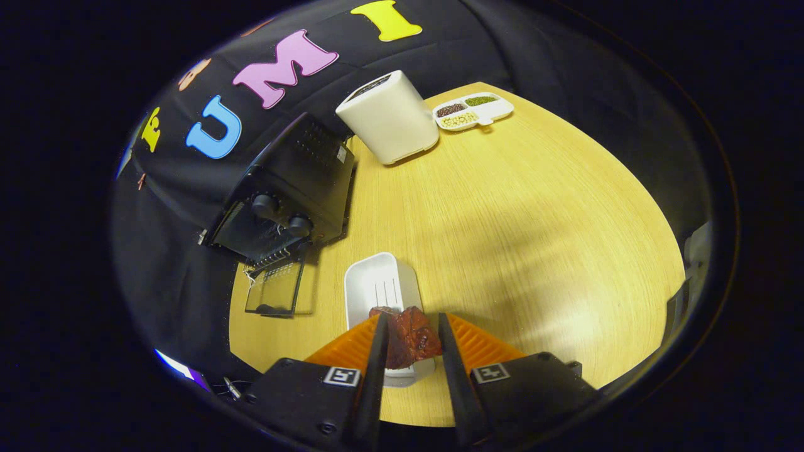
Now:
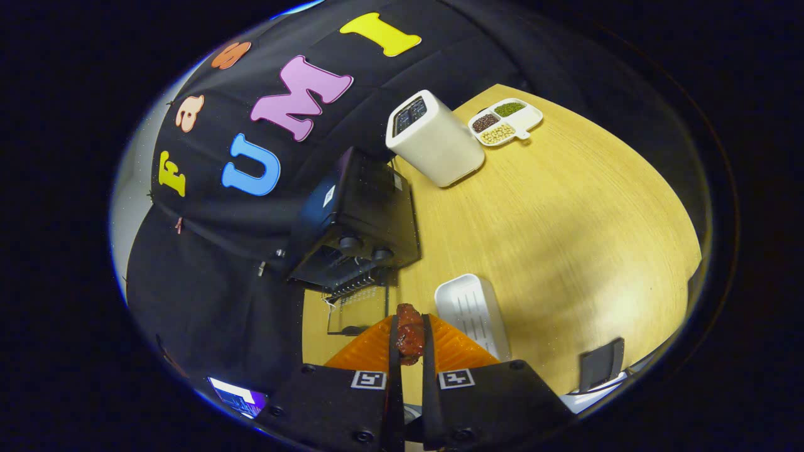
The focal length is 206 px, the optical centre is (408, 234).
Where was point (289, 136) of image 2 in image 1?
[258, 103]
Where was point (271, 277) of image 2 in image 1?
[206, 244]
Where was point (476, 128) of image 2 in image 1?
[439, 114]
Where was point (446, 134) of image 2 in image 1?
[400, 108]
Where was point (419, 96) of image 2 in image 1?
[389, 75]
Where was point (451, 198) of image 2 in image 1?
[392, 176]
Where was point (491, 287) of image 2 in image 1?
[414, 274]
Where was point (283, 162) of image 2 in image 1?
[245, 128]
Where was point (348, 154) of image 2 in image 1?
[298, 118]
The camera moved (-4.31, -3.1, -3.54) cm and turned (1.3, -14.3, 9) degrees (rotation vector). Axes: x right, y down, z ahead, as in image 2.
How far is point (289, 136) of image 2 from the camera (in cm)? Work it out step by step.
In image 1: (258, 103)
Lens distortion: too large to triangulate
Depth by eye ≈ 62.0 cm
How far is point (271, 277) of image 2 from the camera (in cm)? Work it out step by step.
In image 1: (206, 244)
Lens distortion: too large to triangulate
Depth by eye ≈ 97.1 cm
